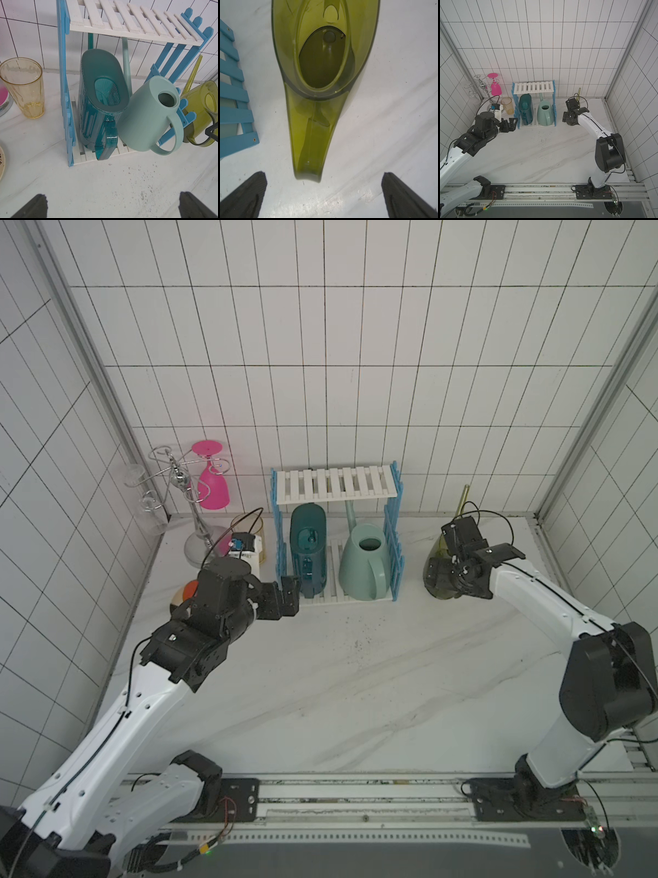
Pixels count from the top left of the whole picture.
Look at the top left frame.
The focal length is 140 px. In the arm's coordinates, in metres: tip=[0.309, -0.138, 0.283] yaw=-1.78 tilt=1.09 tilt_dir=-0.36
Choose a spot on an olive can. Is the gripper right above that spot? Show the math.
Olive can: at (200, 124)
Spot straight below the gripper: (73, 213)
Offset right in the image ~ 0.314 m
Offset up in the image ~ 0.196 m
Image right, in the arm's axes = (cos(yaw), sin(yaw)) = (cos(-1.78), sin(-1.78)) = (-0.208, -0.978)
Image up, in the arm's axes = (-sin(yaw), cos(yaw)) = (0.978, -0.208)
Move = offset right * image right + offset up * image up = 0.314 * (-0.208, -0.978) + 0.196 * (0.978, -0.208) = (0.126, -0.348) m
Goal = tip + move = (0.309, -0.138) + (0.126, -0.348) = (0.435, -0.486) m
Length of the move = sqrt(0.126**2 + (-0.348)**2) = 0.370 m
Lined up (within 0.02 m)? 0.370 >= 0.02, so no
